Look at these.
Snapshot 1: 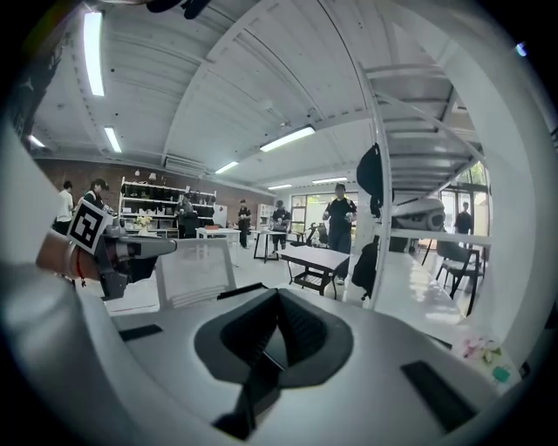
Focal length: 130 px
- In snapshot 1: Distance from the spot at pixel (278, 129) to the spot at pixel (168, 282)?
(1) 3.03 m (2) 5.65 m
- 1
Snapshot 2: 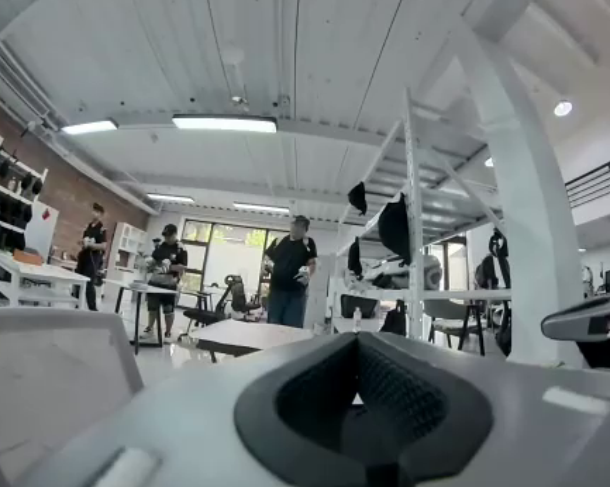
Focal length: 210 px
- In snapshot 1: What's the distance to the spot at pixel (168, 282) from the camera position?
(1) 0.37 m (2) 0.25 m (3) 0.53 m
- 3
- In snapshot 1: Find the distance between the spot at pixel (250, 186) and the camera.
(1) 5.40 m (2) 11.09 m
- 1
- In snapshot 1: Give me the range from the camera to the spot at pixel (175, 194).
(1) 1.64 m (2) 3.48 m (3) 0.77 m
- 2
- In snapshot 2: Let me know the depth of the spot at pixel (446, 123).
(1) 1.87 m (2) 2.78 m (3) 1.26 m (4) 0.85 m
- 4
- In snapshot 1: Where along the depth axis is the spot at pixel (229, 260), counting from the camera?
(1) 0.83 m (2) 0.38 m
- 1
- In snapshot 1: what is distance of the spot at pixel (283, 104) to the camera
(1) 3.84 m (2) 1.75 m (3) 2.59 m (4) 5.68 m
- 2
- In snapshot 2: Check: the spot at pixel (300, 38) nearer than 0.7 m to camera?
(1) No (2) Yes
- 1
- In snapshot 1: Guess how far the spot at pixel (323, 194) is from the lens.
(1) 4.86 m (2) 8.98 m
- 1
